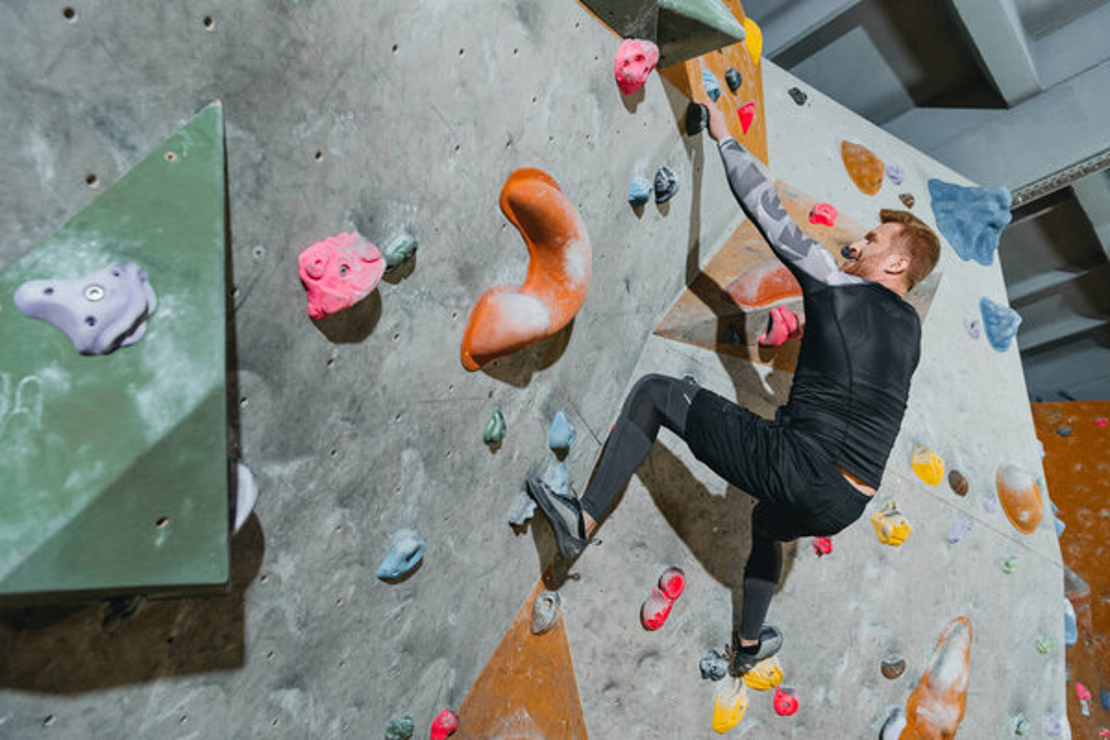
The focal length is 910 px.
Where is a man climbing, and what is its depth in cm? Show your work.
Location: (816, 407)
Edge pixels: (733, 668), (888, 213)
Apparent span = sqrt((888 - 733)^2 + (668 - 213)^2) = 481 px
True span ≈ 140.7 cm
Distance from the camera = focal length * true span / apparent span = 910 * 140.7 / 481 = 266.2 cm
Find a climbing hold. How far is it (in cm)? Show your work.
Location: (542, 278)
Edge pixels: (476, 369), (557, 184)
Apparent span = sqrt((557 - 476)^2 + (369 - 184)^2) = 202 px
True span ≈ 56.1 cm
Distance from the camera = focal length * true span / apparent span = 910 * 56.1 / 202 = 252.7 cm
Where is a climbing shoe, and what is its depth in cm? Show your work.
Location: (559, 517)
Edge pixels: (533, 476), (581, 550)
Apparent span = sqrt((581 - 533)^2 + (550 - 476)^2) = 88 px
True span ≈ 26.4 cm
Distance from the camera = focal length * true span / apparent span = 910 * 26.4 / 88 = 273.0 cm
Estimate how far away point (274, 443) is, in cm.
201.9
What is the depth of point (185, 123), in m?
1.749
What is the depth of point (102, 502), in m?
1.655
